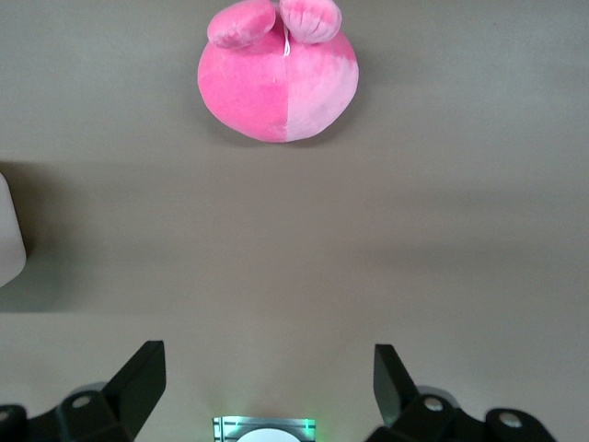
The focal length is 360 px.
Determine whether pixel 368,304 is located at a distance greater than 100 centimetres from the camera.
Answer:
No
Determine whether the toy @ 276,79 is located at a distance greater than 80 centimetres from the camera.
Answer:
No
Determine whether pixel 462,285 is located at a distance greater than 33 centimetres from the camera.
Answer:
Yes
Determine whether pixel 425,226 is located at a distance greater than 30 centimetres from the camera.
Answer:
Yes
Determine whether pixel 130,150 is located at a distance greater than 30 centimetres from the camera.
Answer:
Yes
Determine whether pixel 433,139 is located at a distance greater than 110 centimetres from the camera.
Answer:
No
